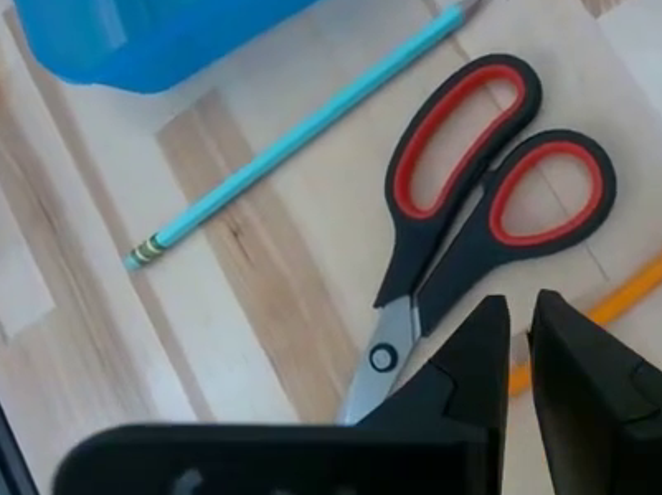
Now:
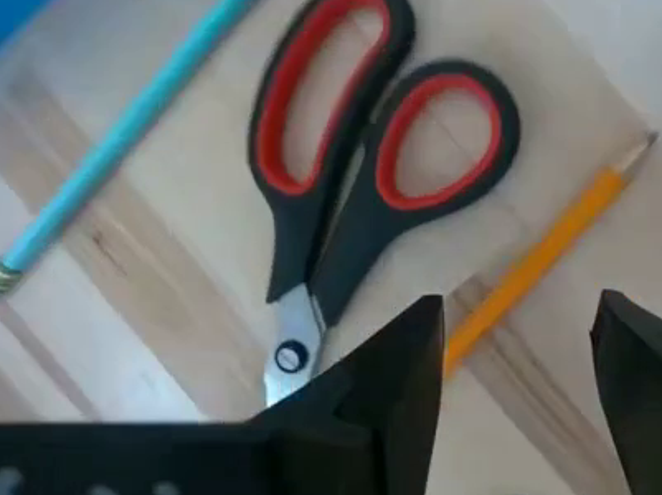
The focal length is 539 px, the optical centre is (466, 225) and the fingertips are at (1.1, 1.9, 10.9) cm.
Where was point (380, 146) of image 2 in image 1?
[498, 189]
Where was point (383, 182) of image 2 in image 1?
[494, 219]
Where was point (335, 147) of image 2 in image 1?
[459, 186]
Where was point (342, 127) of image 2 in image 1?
[466, 172]
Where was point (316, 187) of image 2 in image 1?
[437, 215]
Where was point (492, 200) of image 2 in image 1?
[581, 249]
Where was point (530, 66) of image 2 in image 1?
[631, 147]
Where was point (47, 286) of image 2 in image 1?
[180, 266]
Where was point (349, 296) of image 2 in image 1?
[444, 312]
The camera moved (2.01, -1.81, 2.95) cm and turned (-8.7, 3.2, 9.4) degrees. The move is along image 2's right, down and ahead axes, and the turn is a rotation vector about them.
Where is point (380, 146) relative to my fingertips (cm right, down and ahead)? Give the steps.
In image 1: (498, 189)
Lens distortion: small
Corrected for the turn = (498, 189) rotated by (8.7, -3.2, -9.4) degrees = (455, 103)
Shift in x = 455 − 380 = 75 px
Pixels from centre = 455 − 466 = -11 px
Depth = (focal length × move right − pixels from centre × move ahead) ÷ shift = (539 × 2.01 − (-11) × 2.95) ÷ 75 = (1083.39 − (-32.45)) ÷ 75 = 1115.84 ÷ 75 = 14.9 cm
Right of the camera = (x − centre x) × depth ÷ focal length = (380 − 466) × 14.9 ÷ 539 = -2.4 cm
Down from the camera = (y − centre y) × depth ÷ focal length = (146 − 225) × 14.9 ÷ 539 = -2.2 cm
From the fingertips = (right, down, depth) − fingertips = (-2.4, -2.2, 14.9) − (1.1, 1.9, 10.9) = (-3.5, -4.1, 4.0) cm
Is that point where the fingertips would close? no
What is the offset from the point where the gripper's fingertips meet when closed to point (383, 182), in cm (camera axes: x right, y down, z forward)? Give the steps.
In image 1: (494, 219)
Lens distortion: small
Corrected for the turn = (494, 219) rotated by (8.7, -3.2, -9.4) degrees = (456, 135)
Shift in x = 456 − 383 = 73 px
Pixels from centre = 456 − 466 = -10 px
Depth = (focal length × move right − pixels from centre × move ahead) ÷ shift = (539 × 2.01 − (-10) × 2.95) ÷ 73 = (1083.39 − (-29.5)) ÷ 73 = 1112.89 ÷ 73 = 15.2 cm
Right of the camera = (x − centre x) × depth ÷ focal length = (383 − 466) × 15.2 ÷ 539 = -2.3 cm
Down from the camera = (y − centre y) × depth ÷ focal length = (182 − 225) × 15.2 ÷ 539 = -1.2 cm
From the fingertips = (right, down, depth) − fingertips = (-2.3, -1.2, 15.2) − (1.1, 1.9, 10.9) = (-3.4, -3.1, 4.3) cm
Is that point where the fingertips would close? no
